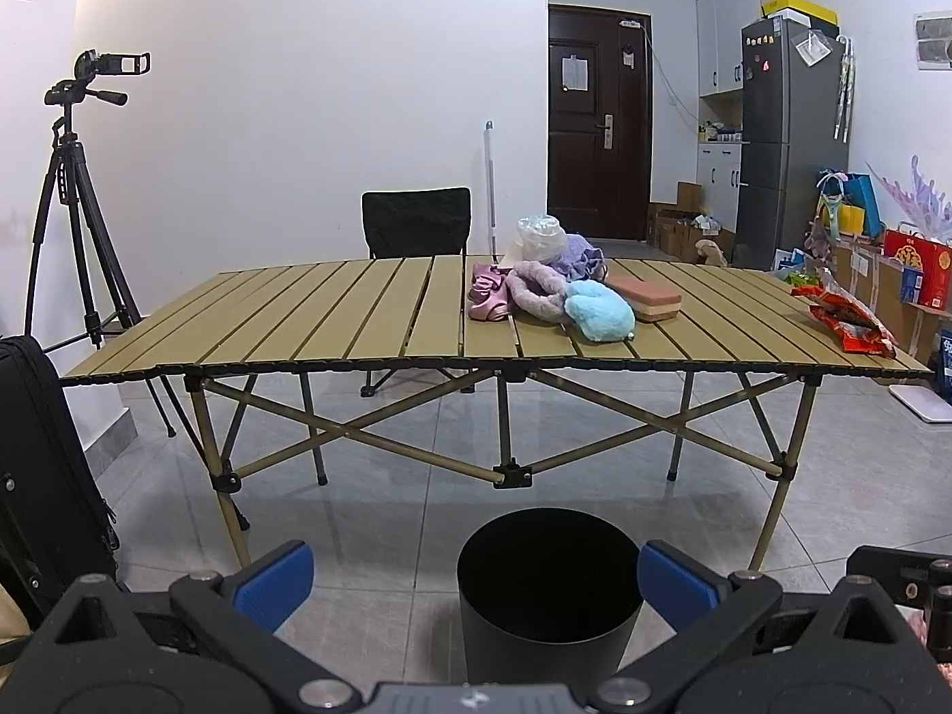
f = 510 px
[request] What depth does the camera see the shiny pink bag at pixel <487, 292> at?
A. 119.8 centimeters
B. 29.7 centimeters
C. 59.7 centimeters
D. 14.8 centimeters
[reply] C
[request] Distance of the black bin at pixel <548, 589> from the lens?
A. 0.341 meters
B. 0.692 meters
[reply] B
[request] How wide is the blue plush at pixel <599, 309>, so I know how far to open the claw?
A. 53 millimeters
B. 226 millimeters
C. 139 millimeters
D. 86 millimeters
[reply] D
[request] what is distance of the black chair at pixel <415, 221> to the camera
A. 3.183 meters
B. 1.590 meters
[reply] B
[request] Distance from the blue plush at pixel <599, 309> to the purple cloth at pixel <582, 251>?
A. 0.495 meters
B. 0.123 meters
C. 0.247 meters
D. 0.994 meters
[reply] B
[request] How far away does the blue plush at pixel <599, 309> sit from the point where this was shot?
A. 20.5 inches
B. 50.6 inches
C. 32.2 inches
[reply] A
